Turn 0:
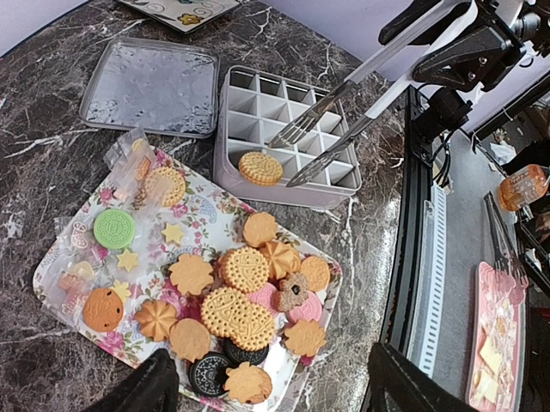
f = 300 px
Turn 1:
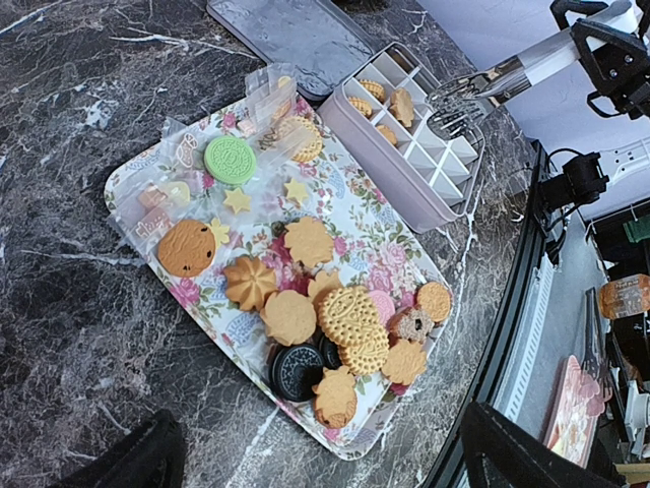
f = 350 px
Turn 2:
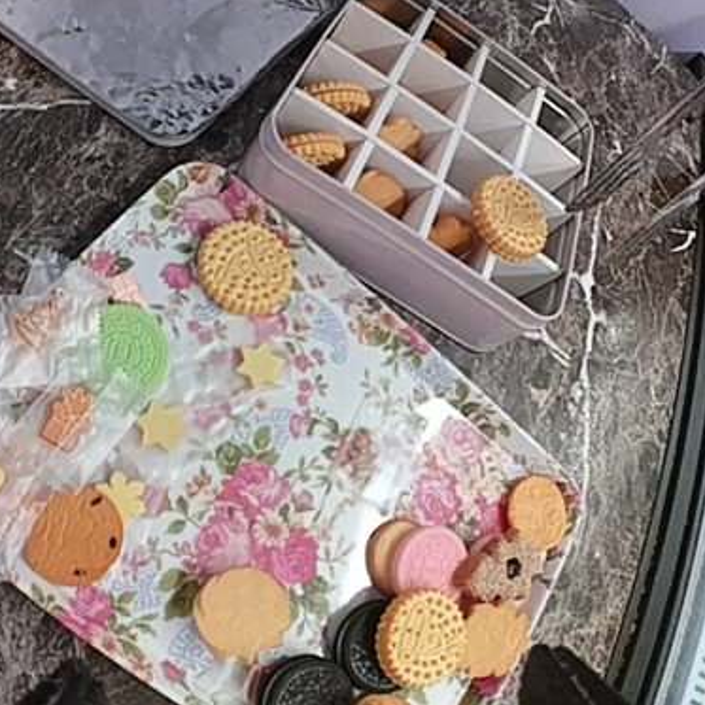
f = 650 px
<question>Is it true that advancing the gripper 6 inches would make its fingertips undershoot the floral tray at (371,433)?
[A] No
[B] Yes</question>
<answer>B</answer>
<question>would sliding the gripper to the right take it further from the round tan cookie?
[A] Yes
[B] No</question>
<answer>A</answer>
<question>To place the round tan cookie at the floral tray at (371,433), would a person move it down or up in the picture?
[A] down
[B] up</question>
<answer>A</answer>
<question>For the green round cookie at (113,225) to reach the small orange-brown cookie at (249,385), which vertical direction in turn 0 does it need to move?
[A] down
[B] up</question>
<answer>A</answer>
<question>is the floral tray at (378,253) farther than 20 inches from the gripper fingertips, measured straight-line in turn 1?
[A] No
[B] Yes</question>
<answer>A</answer>
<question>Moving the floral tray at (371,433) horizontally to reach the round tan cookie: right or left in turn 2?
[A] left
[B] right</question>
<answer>A</answer>
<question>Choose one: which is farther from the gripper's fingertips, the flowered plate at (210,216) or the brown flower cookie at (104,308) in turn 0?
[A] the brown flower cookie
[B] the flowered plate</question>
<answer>B</answer>
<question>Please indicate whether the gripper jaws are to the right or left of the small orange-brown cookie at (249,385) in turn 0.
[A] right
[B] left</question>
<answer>A</answer>
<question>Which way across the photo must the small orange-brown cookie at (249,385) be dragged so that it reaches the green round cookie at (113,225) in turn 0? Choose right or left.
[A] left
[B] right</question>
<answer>A</answer>
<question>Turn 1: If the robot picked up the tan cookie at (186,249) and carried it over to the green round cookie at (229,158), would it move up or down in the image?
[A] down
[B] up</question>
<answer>B</answer>
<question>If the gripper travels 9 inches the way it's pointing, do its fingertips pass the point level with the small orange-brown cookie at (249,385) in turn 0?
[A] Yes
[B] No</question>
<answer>A</answer>
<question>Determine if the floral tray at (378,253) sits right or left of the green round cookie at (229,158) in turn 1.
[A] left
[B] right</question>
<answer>B</answer>
